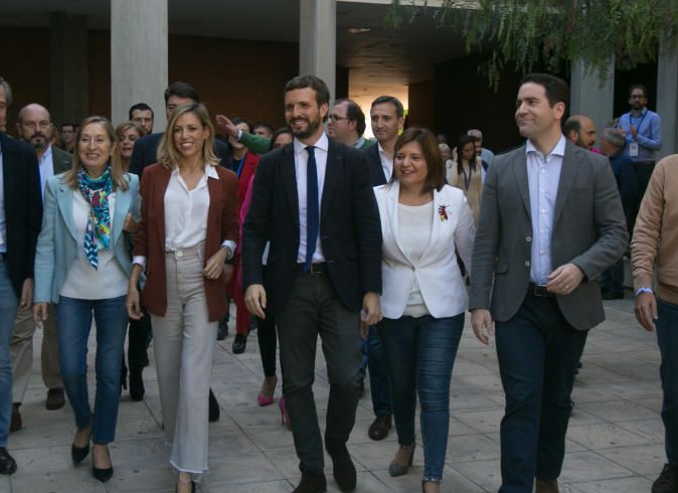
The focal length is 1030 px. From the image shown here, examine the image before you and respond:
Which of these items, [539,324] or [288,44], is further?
[288,44]

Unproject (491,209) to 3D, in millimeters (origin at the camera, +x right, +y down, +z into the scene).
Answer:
(698, -168, 4697)

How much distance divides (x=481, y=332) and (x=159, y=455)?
2275 millimetres

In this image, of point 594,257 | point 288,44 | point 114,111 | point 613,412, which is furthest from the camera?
point 288,44

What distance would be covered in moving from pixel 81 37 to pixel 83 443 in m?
18.0

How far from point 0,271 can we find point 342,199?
1833mm

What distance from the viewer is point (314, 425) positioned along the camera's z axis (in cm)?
509

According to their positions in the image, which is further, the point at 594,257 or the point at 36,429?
the point at 36,429

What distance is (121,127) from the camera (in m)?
7.76

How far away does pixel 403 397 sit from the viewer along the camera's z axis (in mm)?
5210

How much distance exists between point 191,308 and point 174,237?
358 millimetres

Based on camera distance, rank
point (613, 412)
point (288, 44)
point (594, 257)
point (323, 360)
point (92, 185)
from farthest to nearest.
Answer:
point (288, 44) > point (323, 360) > point (613, 412) > point (92, 185) > point (594, 257)

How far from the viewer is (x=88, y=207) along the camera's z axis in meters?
5.44

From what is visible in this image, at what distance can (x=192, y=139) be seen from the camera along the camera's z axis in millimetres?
5102

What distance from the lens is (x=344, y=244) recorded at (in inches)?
196

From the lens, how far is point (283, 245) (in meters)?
4.97

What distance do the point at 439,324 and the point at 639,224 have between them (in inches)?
43.6

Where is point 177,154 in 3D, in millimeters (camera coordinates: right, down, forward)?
(-803, -457, 5156)

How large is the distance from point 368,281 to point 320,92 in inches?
37.5

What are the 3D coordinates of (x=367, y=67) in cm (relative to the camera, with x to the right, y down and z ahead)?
(87, -536, 3109)

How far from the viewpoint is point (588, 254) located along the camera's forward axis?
445 centimetres

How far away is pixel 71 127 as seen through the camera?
1542 centimetres

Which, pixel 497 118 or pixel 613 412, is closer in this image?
pixel 613 412
